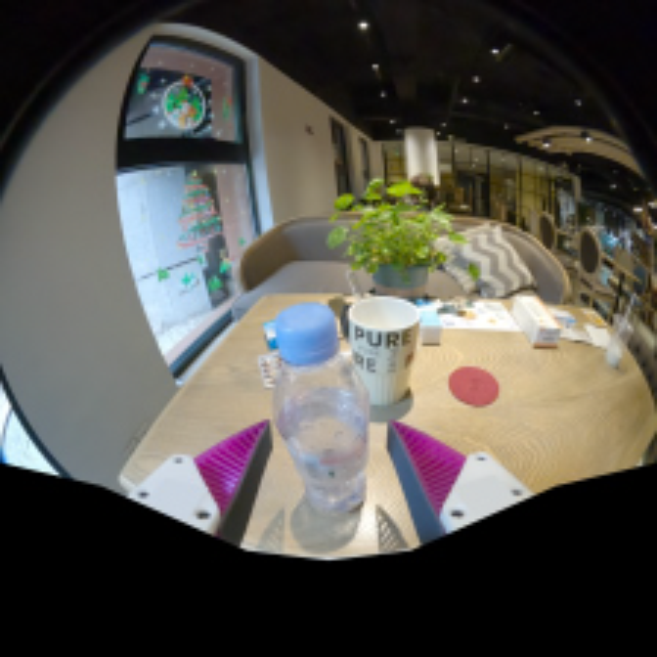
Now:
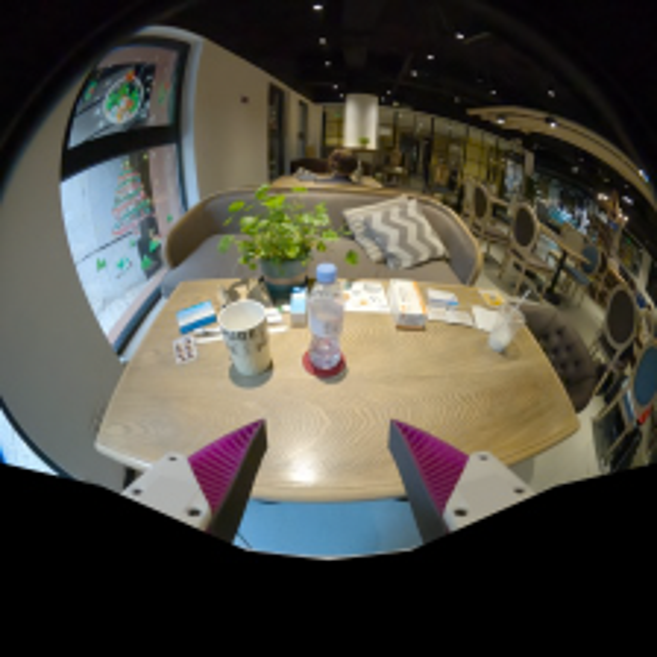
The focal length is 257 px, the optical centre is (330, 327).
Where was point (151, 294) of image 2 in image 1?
[217, 320]
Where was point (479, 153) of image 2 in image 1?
[533, 184]
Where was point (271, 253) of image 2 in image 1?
[395, 253]
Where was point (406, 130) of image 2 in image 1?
[462, 167]
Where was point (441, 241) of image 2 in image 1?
[528, 269]
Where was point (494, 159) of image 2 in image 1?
[546, 189]
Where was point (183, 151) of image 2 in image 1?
[254, 173]
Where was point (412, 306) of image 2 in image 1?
[547, 321]
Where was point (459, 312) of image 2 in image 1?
[577, 330]
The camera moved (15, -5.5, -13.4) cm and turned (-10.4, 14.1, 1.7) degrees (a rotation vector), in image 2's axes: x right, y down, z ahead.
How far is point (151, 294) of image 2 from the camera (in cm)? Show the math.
In image 1: (217, 320)
Lens distortion: too large to triangulate
Estimated depth ≈ 132.5 cm
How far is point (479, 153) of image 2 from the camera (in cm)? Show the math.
In image 1: (533, 184)
Lens distortion: too large to triangulate
Estimated depth ≈ 409.8 cm
